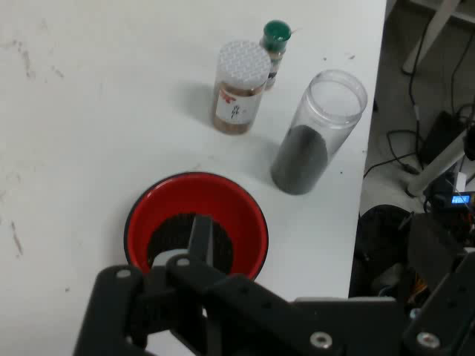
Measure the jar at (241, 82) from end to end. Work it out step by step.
Physical size ≈ 12.6 cm
Endpoints: (234, 133), (247, 41)
Size in pixels = √((247 − 234)² + (133 − 41)²) = 93 px
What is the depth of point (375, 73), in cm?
71.5
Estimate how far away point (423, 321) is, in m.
0.102
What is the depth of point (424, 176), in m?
1.179
